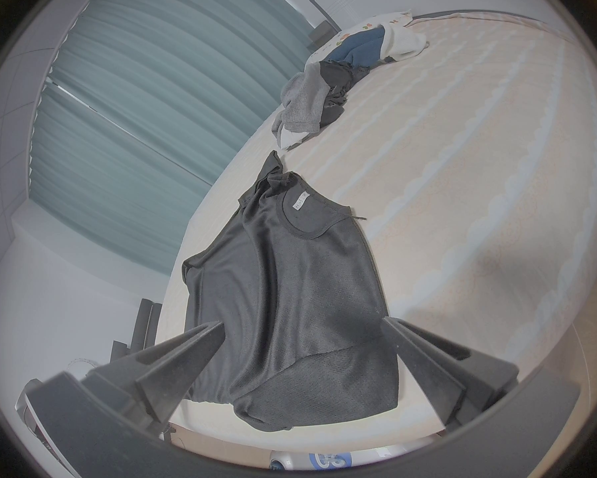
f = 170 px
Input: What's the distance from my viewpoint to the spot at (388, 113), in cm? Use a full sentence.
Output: The estimated depth of the spot at (388, 113) from the camera is 21.3cm.
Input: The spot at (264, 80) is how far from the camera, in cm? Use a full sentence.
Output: Relative to the camera, the spot at (264, 80) sits at a depth of 106.7cm.
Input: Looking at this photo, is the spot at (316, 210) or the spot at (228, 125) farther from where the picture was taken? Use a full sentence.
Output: In this photo, of the spot at (316, 210) and the spot at (228, 125), the more distant one is the spot at (228, 125).
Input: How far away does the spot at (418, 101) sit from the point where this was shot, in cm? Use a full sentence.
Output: The estimated depth of the spot at (418, 101) from the camera is 17.6cm.
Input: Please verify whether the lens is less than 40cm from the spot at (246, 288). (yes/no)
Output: Yes
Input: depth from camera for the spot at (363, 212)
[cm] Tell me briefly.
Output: The camera is separated from the spot at (363, 212) by 17.8cm.
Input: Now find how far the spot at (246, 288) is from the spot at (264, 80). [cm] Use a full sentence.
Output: Taking depth into account, the spot at (264, 80) and the spot at (246, 288) are 159.8cm apart.
